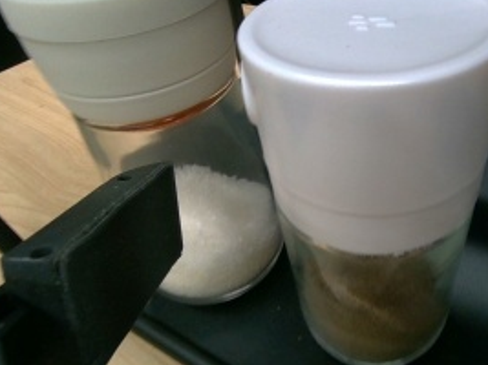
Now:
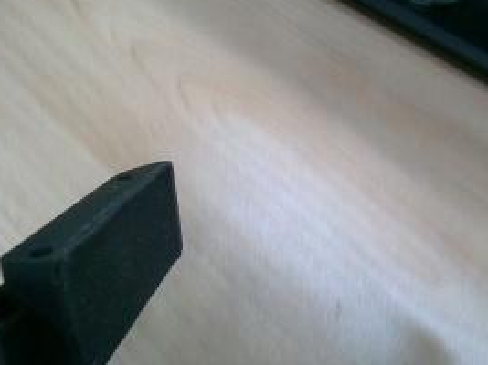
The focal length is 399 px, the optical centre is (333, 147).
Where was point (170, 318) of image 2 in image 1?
out of view
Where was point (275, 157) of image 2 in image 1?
out of view
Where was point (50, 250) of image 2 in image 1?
on the gripper
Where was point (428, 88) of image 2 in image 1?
out of view
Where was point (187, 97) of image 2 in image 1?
out of view
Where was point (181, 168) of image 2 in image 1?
out of view
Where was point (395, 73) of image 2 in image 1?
out of view
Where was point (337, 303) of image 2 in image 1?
out of view
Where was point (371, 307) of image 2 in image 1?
out of view
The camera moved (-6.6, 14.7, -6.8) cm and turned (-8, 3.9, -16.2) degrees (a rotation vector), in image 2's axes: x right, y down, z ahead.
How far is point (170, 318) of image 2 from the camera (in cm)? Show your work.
Same point in image 1: out of view, so can't triangulate
Estimated depth ≈ 10.4 cm
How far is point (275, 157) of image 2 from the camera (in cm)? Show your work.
Same point in image 1: out of view, so can't triangulate
Estimated depth ≈ 14.6 cm
